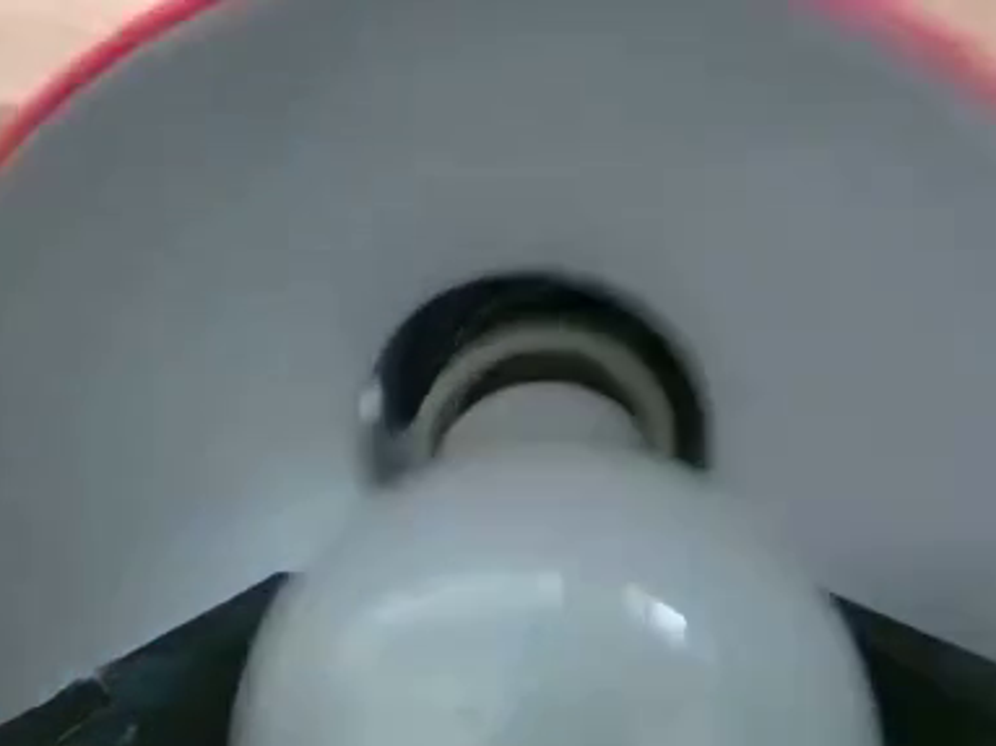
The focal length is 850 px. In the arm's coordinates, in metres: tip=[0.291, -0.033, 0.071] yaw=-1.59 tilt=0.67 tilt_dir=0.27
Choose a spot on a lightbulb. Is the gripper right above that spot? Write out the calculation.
Lightbulb: at (547, 703)
Going straight down, the gripper lands at: (554, 622)
Gap right in the picture ≈ 0.003 m
Gap up in the picture ≈ -0.011 m
Picture right, in the arm's axes = (cos(yaw), sin(yaw)) = (cos(-1.59), sin(-1.59)) = (-0.019, -1.000)
Picture up, in the arm's axes = (-sin(yaw), cos(yaw)) = (1.000, -0.019)
Move = gap right × picture right + gap up × picture up = 0.003 × (-0.019, -1.000) + (-0.011) × (1.000, -0.019) = (-0.011, -0.003) m
New position = tip + move = (0.291, -0.033) + (-0.011, -0.003) = (0.280, -0.036) m
Length of the move = √((-0.011)² + (-0.003)²) = 0.011 m
Lined up (within 0.02 m)? 0.011 < 0.02, so yes
